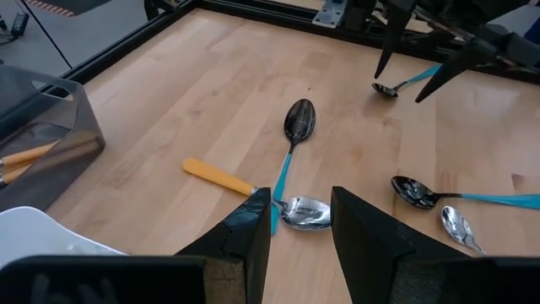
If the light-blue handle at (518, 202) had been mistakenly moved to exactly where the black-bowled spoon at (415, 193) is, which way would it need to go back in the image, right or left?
Right
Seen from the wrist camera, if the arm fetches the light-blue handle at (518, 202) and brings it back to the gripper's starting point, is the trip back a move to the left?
Yes
